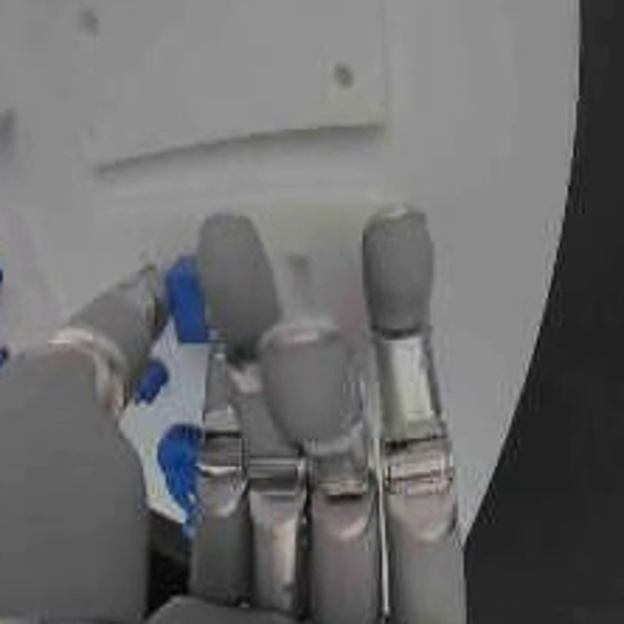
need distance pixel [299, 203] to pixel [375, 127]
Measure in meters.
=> 0.028
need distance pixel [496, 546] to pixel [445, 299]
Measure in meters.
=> 0.113
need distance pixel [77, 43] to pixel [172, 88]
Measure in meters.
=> 0.042
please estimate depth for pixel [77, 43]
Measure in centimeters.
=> 10.5
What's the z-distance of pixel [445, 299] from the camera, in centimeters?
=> 11.9
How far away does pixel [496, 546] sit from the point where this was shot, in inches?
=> 6.5
